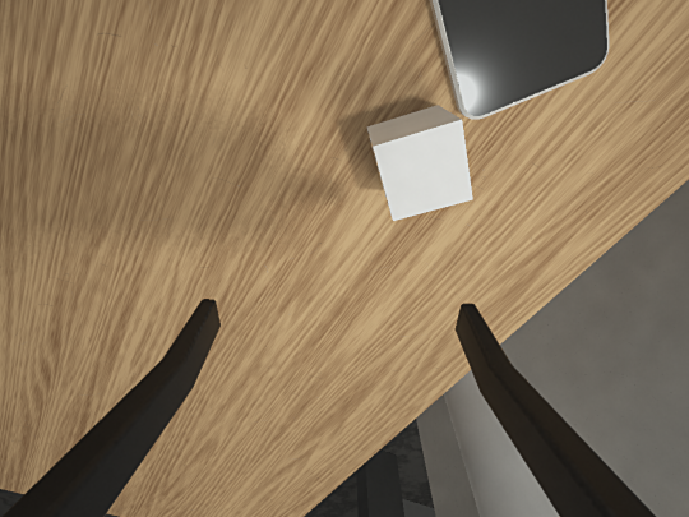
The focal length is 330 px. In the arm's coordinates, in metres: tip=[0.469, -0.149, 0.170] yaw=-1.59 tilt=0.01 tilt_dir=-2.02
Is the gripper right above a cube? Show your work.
Cube: at (421, 161)
Where the gripper would land: (339, 194)
Gap right in the picture ≈ 0.037 m
Gap up in the picture ≈ 0.034 m
Picture right, in the arm's axes = (cos(yaw), sin(yaw)) = (cos(-1.59), sin(-1.59)) = (-0.019, -1.000)
Picture up, in the arm's axes = (-sin(yaw), cos(yaw)) = (1.000, -0.019)
Move = gap right * picture right + gap up * picture up = 0.037 * (-0.019, -1.000) + 0.034 * (1.000, -0.019) = (0.033, -0.038) m
Goal = tip + move = (0.469, -0.149) + (0.033, -0.038) = (0.502, -0.187) m
Length of the move = sqrt(0.033^2 + (-0.038)^2) = 0.050 m
Lined up (within 0.02 m)? 0.050 >= 0.02, so no
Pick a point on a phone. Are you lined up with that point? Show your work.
Phone: at (514, 1)
Where the gripper would land: (339, 194)
Gap right in the picture ≈ 0.078 m
Gap up in the picture ≈ 0.100 m
Picture right, in the arm's axes = (cos(yaw), sin(yaw)) = (cos(-1.59), sin(-1.59)) = (-0.019, -1.000)
Picture up, in the arm's axes = (-sin(yaw), cos(yaw)) = (1.000, -0.019)
Move = gap right * picture right + gap up * picture up = 0.078 * (-0.019, -1.000) + 0.100 * (1.000, -0.019) = (0.099, -0.080) m
Goal = tip + move = (0.469, -0.149) + (0.099, -0.080) = (0.568, -0.229) m
Length of the move = sqrt(0.099^2 + (-0.080)^2) = 0.127 m
Lined up (within 0.02 m)? 0.127 >= 0.02, so no
